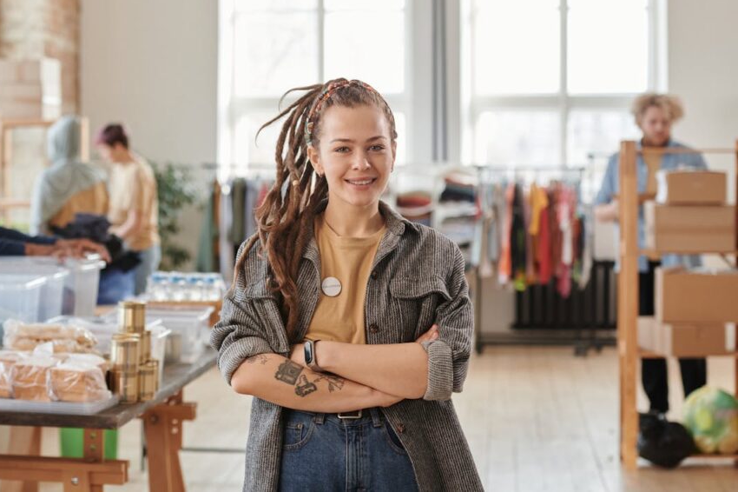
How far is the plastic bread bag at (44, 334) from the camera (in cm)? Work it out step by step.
Endpoints: (3, 335), (96, 340)
Real span ≈ 24.8 cm
Span in the image = √((96 − 3)² + (340 − 335)²) = 93 px
Focal length ≈ 1140 px
Distance from the camera = focal length × real span ÷ span in the image = 1140 × 24.8 ÷ 93 = 304.0 cm
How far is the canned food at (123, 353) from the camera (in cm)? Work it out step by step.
Endpoints: (125, 332), (125, 368)
Real span ≈ 8.8 cm
Span in the image = 368 − 332 = 36 px
Distance from the camera = focal length × real span ÷ span in the image = 1140 × 8.8 ÷ 36 = 278.7 cm
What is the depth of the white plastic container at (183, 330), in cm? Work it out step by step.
Endpoints: (146, 310), (213, 310)
Real span ≈ 20.1 cm
Span in the image = 213 − 146 = 67 px
Distance from the camera = focal length × real span ÷ span in the image = 1140 × 20.1 ÷ 67 = 342.0 cm
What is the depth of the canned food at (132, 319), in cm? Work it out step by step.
Endpoints: (132, 299), (132, 333)
Real span ≈ 8.5 cm
Span in the image = 333 − 299 = 34 px
Distance from the camera = focal length × real span ÷ span in the image = 1140 × 8.5 ÷ 34 = 285.0 cm
